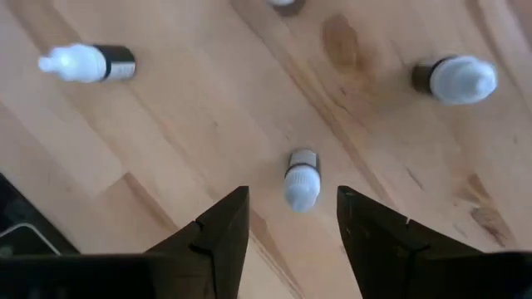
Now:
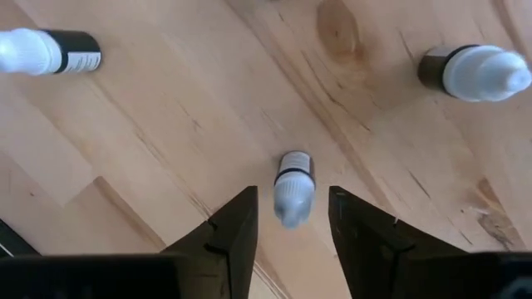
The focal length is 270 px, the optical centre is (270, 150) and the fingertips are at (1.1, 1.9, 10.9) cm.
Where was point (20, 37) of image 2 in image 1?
[77, 52]
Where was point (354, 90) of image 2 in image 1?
[355, 96]
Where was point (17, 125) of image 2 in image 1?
[60, 127]
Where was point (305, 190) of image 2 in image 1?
[312, 180]
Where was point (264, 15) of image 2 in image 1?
[276, 30]
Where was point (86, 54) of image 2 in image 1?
[123, 65]
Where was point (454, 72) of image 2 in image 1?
[438, 79]
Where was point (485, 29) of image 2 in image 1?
[468, 42]
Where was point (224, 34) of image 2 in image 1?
[241, 47]
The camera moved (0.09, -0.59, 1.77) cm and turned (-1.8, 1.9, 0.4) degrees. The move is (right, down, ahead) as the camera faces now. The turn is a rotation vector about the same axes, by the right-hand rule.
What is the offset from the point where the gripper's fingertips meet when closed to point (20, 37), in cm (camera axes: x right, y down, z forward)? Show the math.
In image 1: (77, 52)
Lens distortion: small
With the camera's turn undone = (77, 52) rotated by (1.8, -1.9, -0.4) degrees = (60, 41)
Shift in x = 60 - 20 = 40 px
Pixels from centre = 60 - 270 = -210 px
Depth = (focal length · move right - pixels from centre · move ahead) / shift = (270 · 0.09 - (-210) · 1.77) / 40 = (24.3 - (-371.7)) / 40 = 396 / 40 = 9.9 cm
Right of the camera = (x - centre x) · depth / focal length = (20 - 270) · 9.9 / 270 = -9.2 cm
Down from the camera = (y - centre y) · depth / focal length = (37 - 150) · 9.9 / 270 = -4.1 cm
From the fingertips = (right, down, depth) - fingertips = (-9.2, -4.1, 9.9) - (1.1, 1.9, 10.9) = (-10.3, -6.0, -1.0) cm
Between the fingers? no
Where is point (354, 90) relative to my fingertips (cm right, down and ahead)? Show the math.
In image 1: (355, 96)
Lens distortion: small
With the camera's turn undone = (355, 96) rotated by (1.8, -1.9, -0.4) degrees = (345, 87)
Shift in x = 345 - 354 = -9 px, too small to triangulate
Estimated depth ≈ 12.4 cm
Right of the camera = (x - centre x) · depth / focal length = (354 - 270) · 12.4 / 270 = 3.9 cm
Down from the camera = (y - centre y) · depth / focal length = (90 - 150) · 12.4 / 270 = -2.8 cm
From the fingertips = (right, down, depth) - fingertips = (3.9, -2.8, 12.4) - (1.1, 1.9, 10.9) = (2.8, -4.7, 1.5) cm
Between the fingers? no
